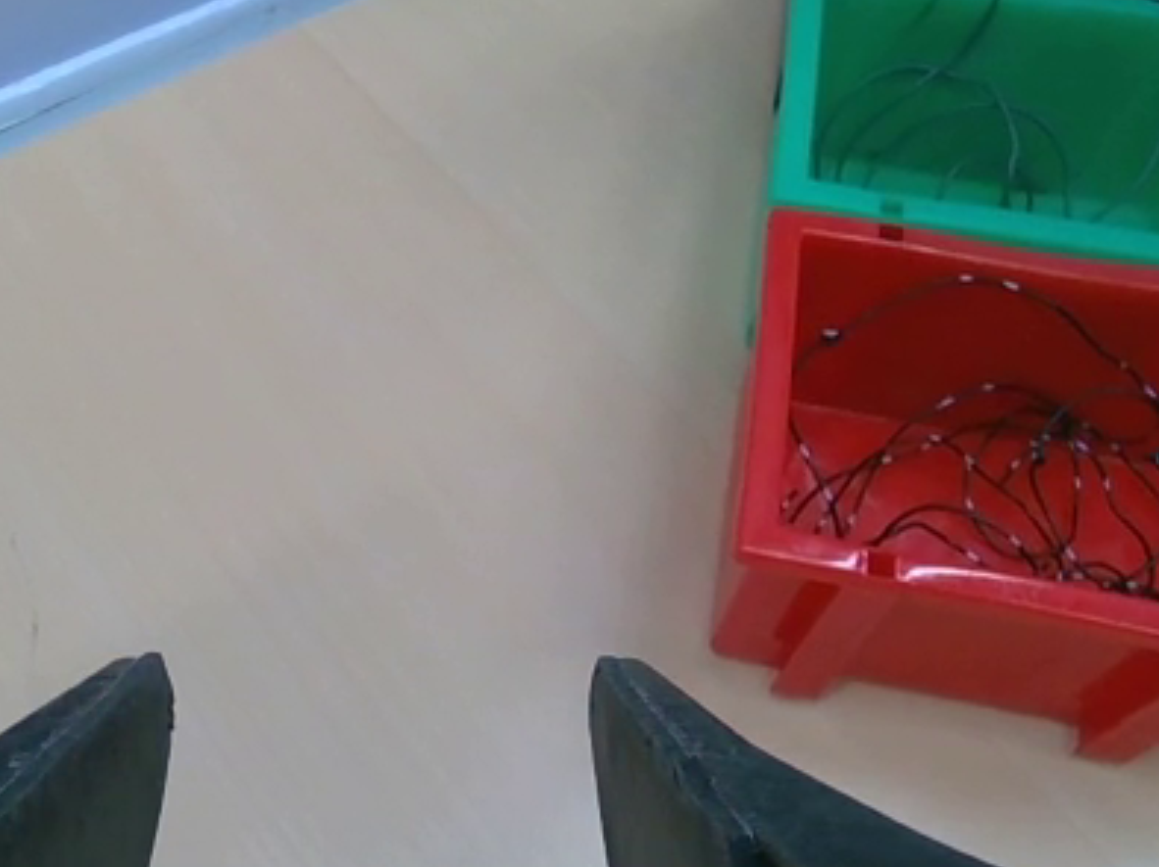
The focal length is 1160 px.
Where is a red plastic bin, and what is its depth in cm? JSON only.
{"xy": [822, 606], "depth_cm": 30.0}
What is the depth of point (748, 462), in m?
0.294
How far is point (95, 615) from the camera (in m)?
0.360
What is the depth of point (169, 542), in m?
0.372
